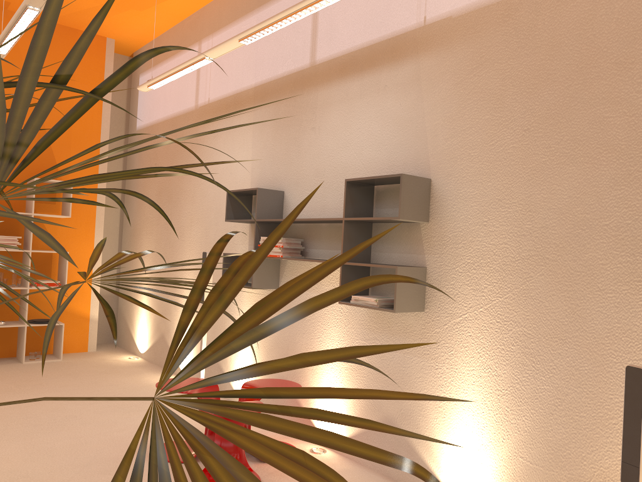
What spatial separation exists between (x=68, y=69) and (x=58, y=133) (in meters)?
0.17

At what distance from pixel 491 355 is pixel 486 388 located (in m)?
0.18

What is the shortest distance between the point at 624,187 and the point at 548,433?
3.93ft

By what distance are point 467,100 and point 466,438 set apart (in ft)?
6.13

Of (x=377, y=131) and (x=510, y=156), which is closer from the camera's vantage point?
(x=510, y=156)

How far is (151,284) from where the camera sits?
1625mm

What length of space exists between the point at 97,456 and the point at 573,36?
11.9 feet

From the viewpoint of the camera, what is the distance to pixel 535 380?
2729mm

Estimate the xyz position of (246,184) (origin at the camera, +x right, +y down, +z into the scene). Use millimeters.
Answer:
(-666, -505, 4946)

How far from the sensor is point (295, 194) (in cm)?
436

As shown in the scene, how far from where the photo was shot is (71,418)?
13.9 feet

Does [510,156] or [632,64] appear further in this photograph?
[510,156]

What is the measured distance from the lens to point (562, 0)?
107 inches

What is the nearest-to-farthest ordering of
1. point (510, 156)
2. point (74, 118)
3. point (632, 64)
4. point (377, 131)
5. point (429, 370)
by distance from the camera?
point (74, 118) → point (632, 64) → point (510, 156) → point (429, 370) → point (377, 131)

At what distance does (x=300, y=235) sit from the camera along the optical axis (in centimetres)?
428

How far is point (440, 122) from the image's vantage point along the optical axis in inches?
129

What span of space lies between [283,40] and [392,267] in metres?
2.42

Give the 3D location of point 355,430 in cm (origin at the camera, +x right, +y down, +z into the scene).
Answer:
(23, 126, 369)

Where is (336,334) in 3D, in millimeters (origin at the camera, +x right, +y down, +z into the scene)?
(108, 657, 3897)

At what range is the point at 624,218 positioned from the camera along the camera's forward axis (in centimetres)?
245

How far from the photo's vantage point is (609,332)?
247cm

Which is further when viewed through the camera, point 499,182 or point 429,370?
point 429,370

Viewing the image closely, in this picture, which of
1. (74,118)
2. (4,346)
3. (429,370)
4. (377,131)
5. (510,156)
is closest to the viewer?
(74,118)
